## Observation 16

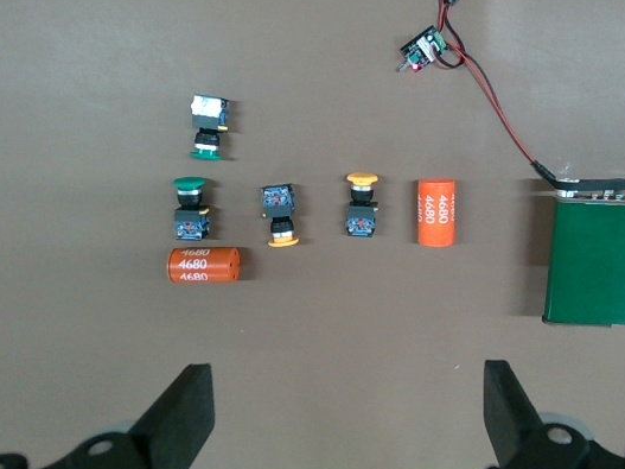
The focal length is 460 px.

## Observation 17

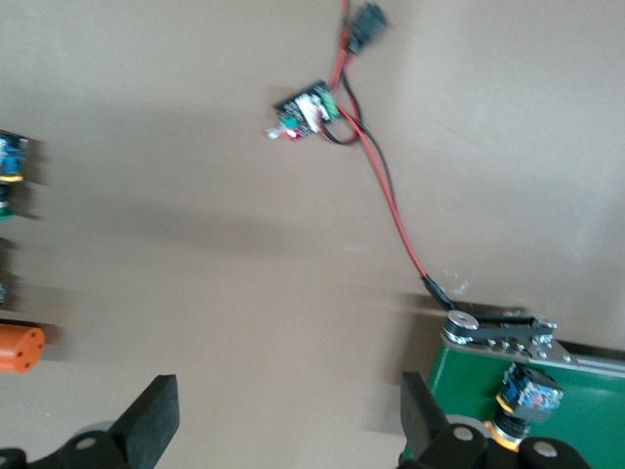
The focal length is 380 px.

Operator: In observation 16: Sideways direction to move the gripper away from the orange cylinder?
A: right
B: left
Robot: B: left
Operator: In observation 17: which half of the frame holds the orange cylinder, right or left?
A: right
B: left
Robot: B: left
